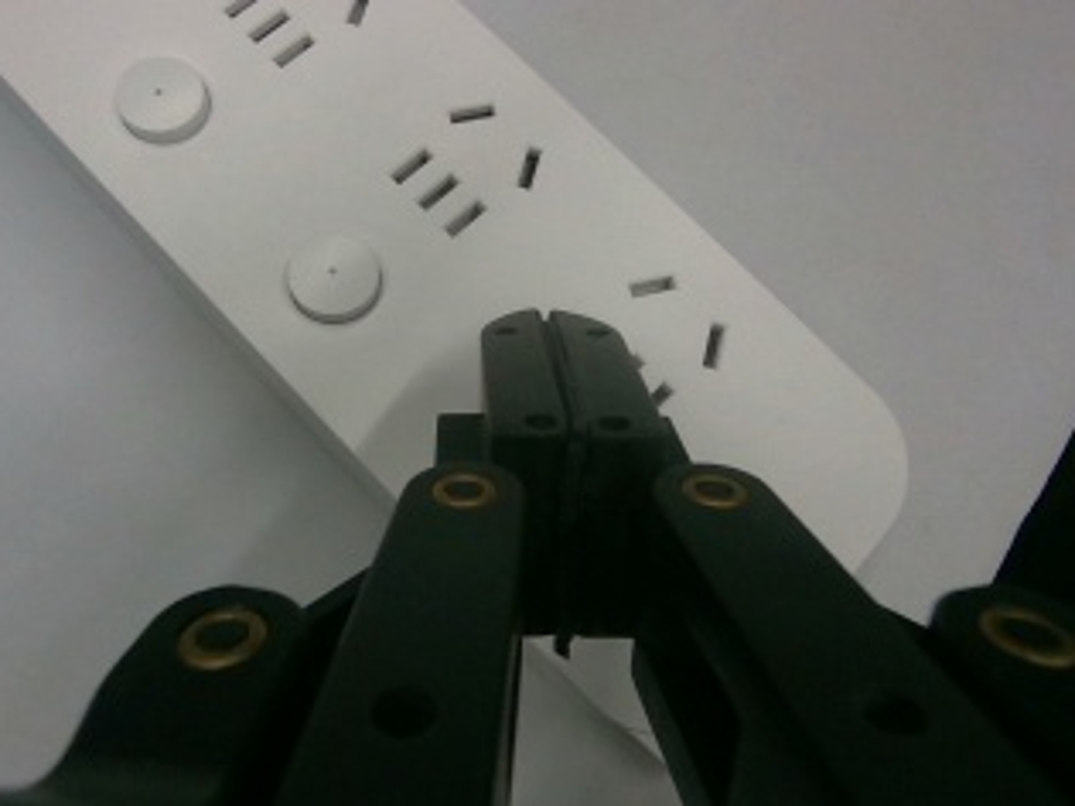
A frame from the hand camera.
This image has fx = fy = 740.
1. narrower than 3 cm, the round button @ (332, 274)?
yep
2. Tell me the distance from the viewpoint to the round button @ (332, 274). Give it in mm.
approx. 115 mm
